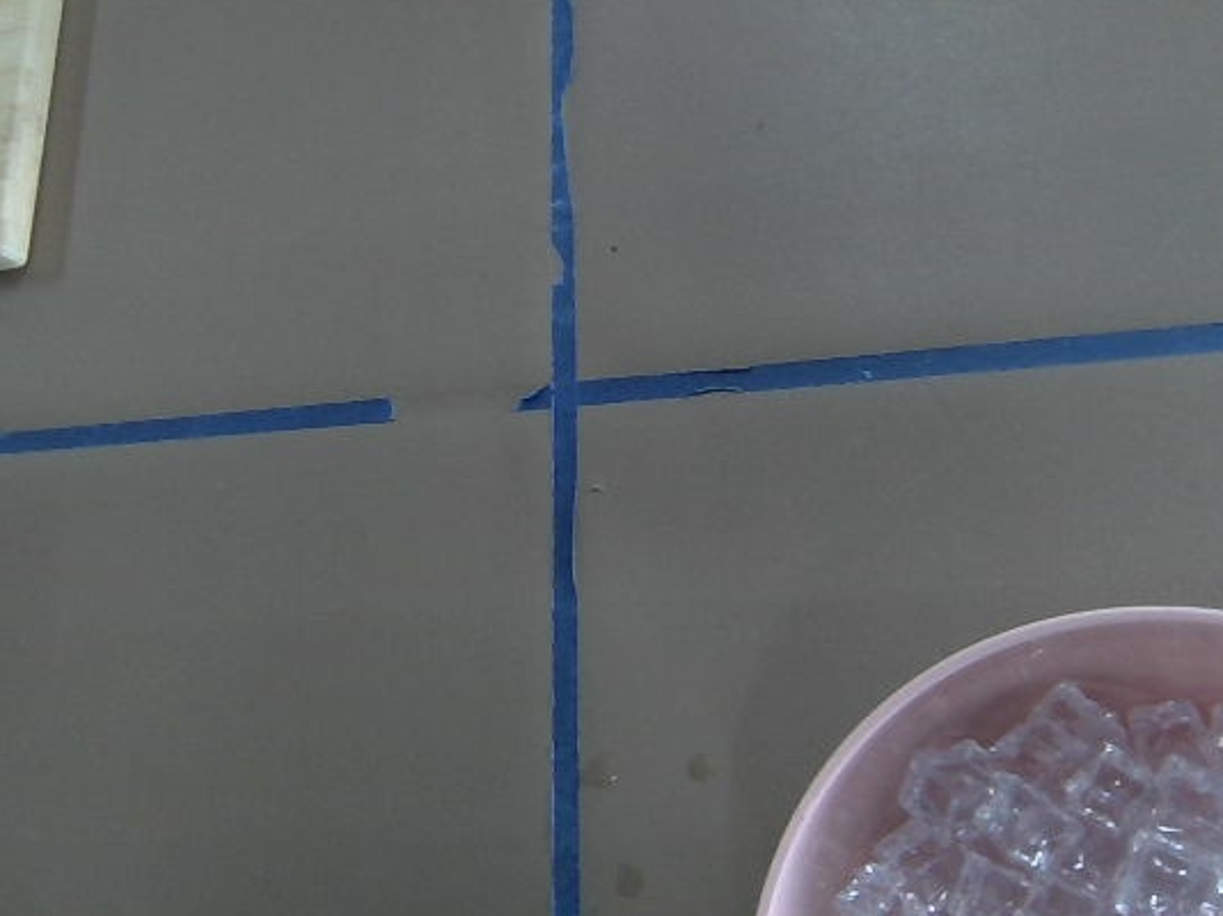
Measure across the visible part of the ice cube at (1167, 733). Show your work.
True span: about 2.0 cm
Opposite edges: (1133, 740), (1205, 727)
Span in the image = sqrt((1205 - 1133)^2 + (740 - 727)^2) = 73 px
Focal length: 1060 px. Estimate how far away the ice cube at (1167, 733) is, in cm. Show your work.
Depth = focal length * true span / span in the image = 1060 * 2.0 / 73 = 29.0 cm
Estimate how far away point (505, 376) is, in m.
0.418
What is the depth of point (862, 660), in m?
0.363
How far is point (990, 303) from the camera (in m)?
0.380
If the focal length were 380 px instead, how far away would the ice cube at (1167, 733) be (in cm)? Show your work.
Depth = focal length * true span / span in the image = 380 * 2.0 / 73 = 10.4 cm
